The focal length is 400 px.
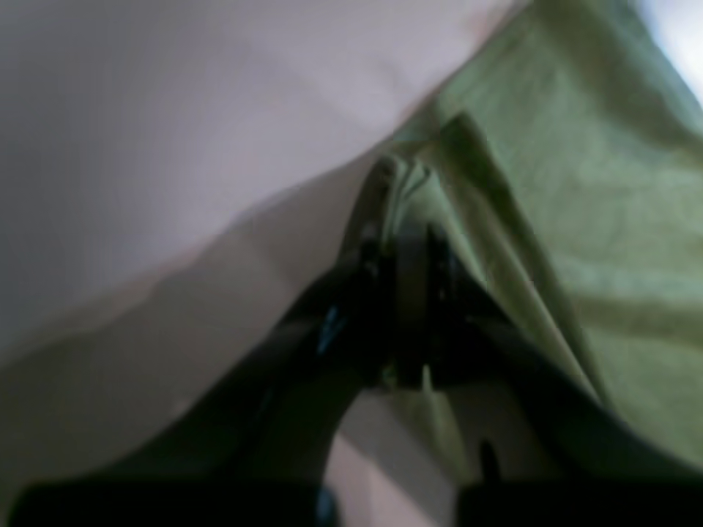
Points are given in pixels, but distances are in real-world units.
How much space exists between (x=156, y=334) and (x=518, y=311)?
0.471 ft

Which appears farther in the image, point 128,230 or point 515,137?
point 515,137

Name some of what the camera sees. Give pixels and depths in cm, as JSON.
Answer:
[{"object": "t-shirt", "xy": [620, 219], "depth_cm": 21.0}]

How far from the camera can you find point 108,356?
129mm

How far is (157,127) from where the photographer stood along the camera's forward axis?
144mm

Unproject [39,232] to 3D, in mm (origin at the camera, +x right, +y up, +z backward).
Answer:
(-92, 9, -130)

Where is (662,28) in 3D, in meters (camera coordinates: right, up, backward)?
(0.229, 0.174, -0.265)

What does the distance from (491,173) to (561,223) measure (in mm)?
50

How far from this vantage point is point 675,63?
253 mm

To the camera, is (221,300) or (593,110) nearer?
(221,300)

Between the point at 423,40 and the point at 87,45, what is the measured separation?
133mm

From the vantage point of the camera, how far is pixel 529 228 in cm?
18.5

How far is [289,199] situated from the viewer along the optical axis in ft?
0.508

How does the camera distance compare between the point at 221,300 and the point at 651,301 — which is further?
the point at 651,301

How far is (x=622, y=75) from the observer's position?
0.735ft

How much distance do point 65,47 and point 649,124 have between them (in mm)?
295

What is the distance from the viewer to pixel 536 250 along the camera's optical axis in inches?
7.24

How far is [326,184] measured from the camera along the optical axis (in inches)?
6.31
